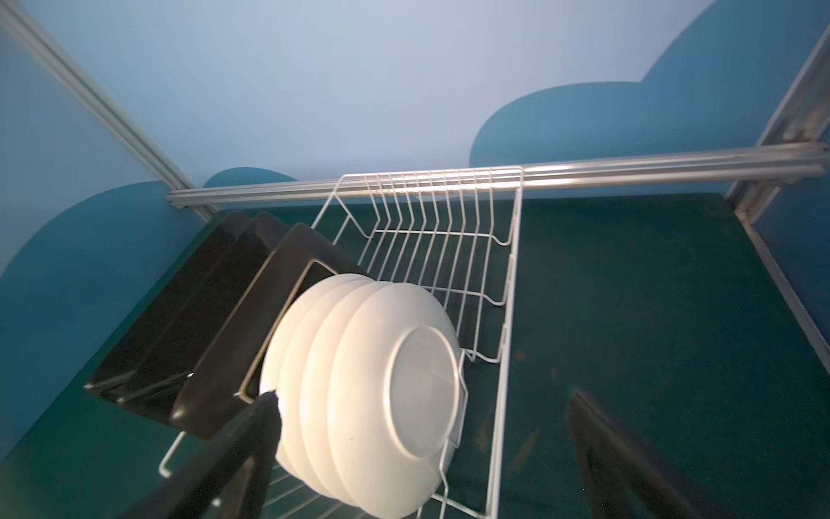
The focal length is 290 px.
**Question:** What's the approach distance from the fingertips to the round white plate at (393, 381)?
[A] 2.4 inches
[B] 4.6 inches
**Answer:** [B]

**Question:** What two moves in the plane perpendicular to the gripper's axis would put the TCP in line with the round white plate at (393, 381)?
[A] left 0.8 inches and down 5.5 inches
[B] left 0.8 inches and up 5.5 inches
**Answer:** [A]

